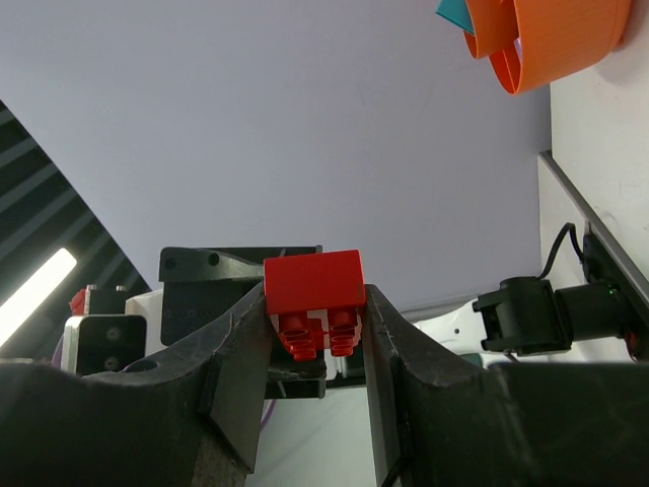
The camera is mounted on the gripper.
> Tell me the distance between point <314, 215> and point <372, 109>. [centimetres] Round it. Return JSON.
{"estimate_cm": 24}
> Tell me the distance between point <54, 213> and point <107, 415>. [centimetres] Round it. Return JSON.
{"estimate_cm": 235}
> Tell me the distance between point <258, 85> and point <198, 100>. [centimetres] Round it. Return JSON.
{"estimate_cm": 11}
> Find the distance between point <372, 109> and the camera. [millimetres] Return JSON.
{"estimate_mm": 631}
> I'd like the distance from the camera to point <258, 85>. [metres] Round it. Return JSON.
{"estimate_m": 0.62}
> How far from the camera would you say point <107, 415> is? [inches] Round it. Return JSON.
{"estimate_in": 2}
